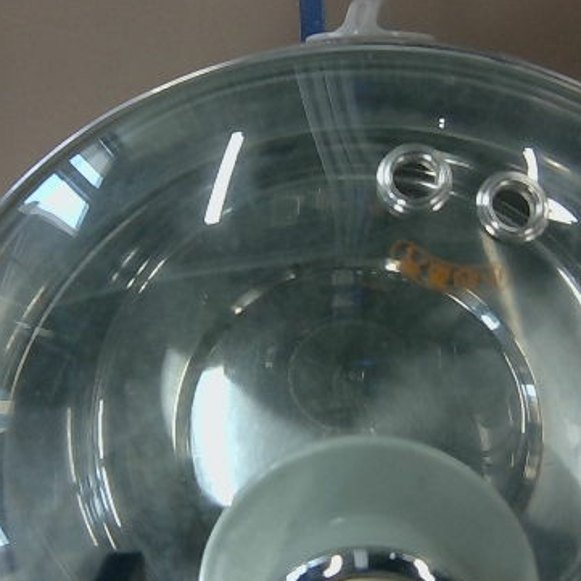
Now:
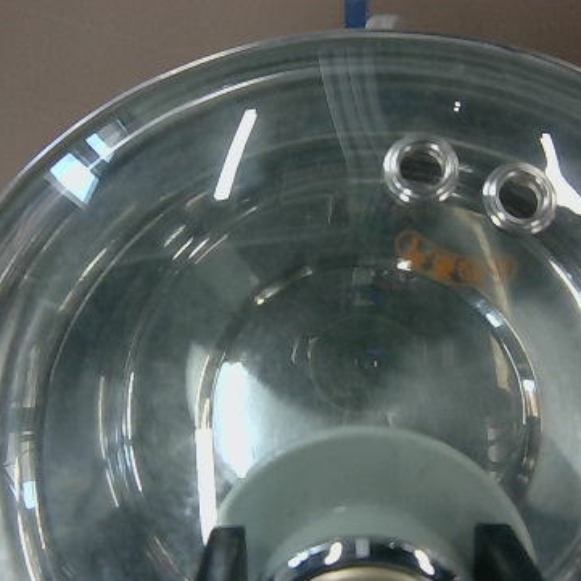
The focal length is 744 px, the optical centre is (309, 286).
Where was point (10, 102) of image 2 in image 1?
out of view
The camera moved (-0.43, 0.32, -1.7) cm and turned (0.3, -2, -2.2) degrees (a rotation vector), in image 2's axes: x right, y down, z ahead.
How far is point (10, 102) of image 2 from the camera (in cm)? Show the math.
Same point in image 1: out of view, so can't triangulate
Estimated depth ≈ 33.8 cm
